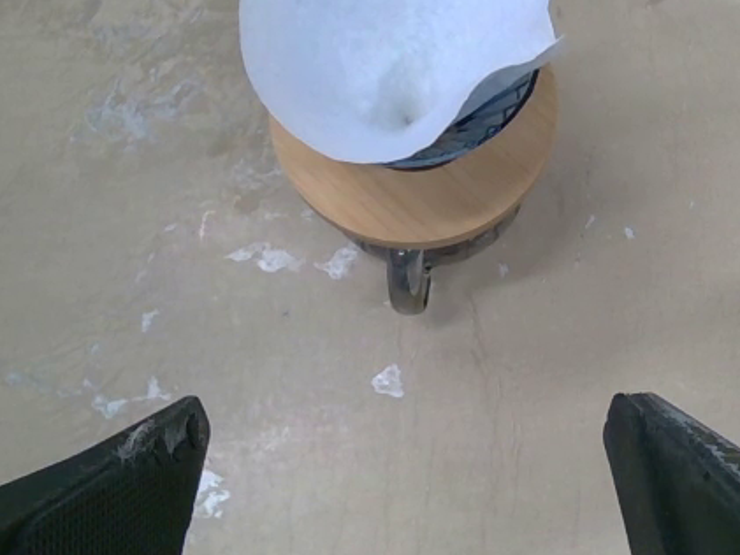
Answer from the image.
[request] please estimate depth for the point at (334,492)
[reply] About 38.8 cm.
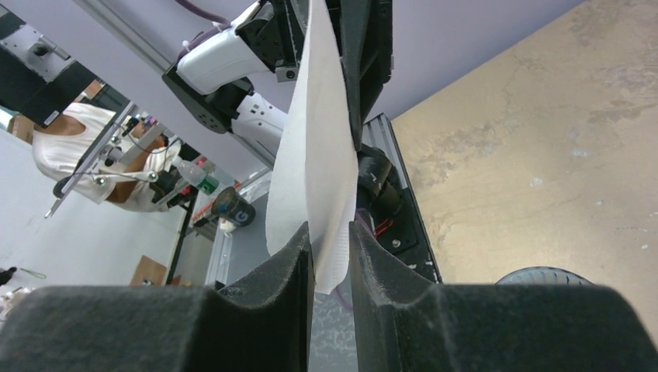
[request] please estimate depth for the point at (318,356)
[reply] About 54.4 cm.
